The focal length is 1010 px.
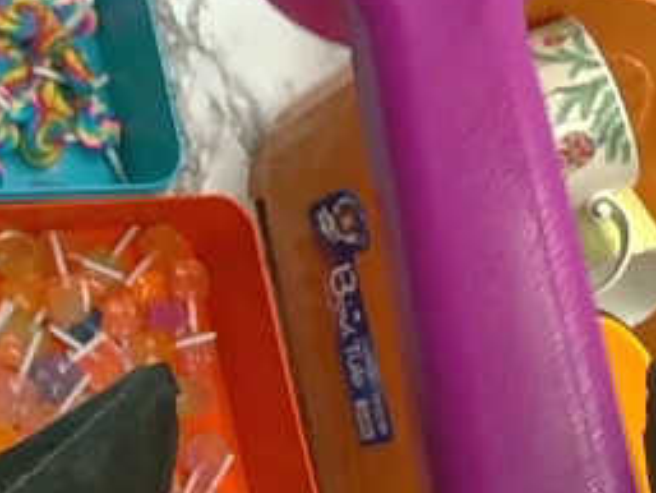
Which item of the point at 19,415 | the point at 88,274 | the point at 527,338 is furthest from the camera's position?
the point at 88,274

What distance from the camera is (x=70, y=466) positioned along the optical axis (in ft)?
0.37

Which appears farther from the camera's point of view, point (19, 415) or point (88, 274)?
point (88, 274)

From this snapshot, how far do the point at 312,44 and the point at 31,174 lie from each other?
8.23 inches

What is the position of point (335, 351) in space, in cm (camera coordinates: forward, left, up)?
(48.9, -0.5, -5.1)

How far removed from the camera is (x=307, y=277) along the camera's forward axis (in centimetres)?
50.5

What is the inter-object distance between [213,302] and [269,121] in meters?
0.12

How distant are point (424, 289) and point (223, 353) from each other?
40.6cm

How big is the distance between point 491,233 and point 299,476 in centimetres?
38.2

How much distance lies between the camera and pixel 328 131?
48.7 cm

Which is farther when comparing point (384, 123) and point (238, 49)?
point (238, 49)

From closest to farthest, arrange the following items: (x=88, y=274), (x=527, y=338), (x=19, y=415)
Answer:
(x=527, y=338)
(x=19, y=415)
(x=88, y=274)

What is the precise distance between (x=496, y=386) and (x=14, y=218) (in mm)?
360

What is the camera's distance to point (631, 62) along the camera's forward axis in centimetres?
60.3

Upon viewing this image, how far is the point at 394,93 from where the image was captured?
12.1 cm

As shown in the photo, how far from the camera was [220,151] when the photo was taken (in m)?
0.56

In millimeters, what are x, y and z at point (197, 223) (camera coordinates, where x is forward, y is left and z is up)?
(501, 62, 11)

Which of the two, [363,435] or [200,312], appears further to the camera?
[200,312]

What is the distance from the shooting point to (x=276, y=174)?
527mm

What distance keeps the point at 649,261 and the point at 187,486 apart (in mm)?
289

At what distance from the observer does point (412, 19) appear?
0.407ft

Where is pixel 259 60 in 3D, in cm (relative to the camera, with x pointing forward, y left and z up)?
(59.2, 3.9, 10.8)

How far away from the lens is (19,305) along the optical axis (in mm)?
458
